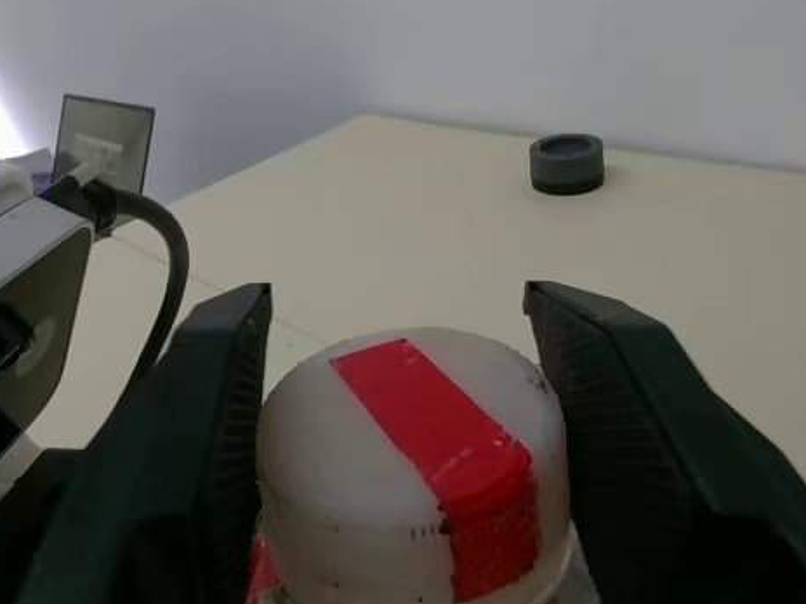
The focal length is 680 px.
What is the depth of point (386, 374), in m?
0.088
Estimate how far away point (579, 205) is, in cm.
56.6
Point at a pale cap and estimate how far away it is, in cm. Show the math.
Location: (409, 474)
Edges: (262, 504), (565, 481)
Size in pixels = sqrt((565 - 262)^2 + (504 - 481)^2) = 304 px
Actual size ≈ 3.5 cm
Depth = focal length * actual size / size in pixels = 680 * 3.5 / 304 = 7.8 cm
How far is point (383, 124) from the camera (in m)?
0.837
